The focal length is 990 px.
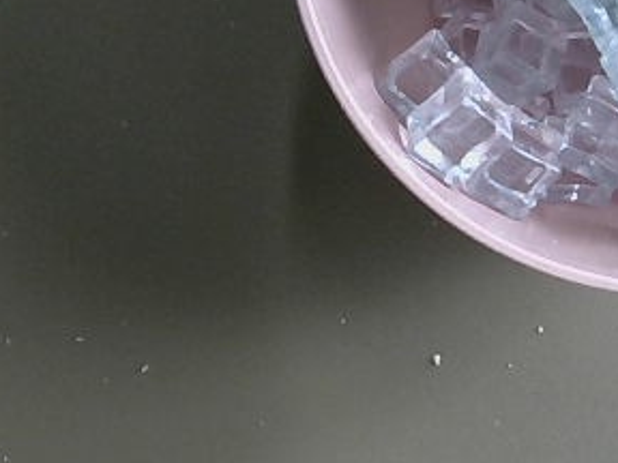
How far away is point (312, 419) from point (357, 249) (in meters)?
0.06

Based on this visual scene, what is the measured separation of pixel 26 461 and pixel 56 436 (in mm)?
13

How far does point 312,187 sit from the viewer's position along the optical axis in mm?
343

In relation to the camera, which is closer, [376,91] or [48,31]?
[376,91]

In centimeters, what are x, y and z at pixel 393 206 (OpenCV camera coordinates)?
(2.9, -0.8, 34.1)

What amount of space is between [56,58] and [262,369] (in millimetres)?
126

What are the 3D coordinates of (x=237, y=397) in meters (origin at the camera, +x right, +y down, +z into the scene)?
(-0.024, 0.056, 0.347)

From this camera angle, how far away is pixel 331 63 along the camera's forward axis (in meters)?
0.24

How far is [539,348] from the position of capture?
13.35 inches

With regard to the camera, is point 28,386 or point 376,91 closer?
point 376,91

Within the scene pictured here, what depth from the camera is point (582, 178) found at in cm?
28.8

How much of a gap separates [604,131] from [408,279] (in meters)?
0.10

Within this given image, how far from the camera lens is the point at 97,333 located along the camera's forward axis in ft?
1.15

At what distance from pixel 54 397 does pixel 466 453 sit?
140mm

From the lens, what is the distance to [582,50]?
0.28 meters

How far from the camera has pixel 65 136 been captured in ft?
1.14

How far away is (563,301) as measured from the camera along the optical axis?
33.8 cm

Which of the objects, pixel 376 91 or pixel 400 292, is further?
pixel 400 292

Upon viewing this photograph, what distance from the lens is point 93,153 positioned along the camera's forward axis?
0.35 metres

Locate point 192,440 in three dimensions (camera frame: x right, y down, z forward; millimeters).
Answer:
(-39, 71, 348)

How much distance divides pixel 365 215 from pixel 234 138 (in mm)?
52
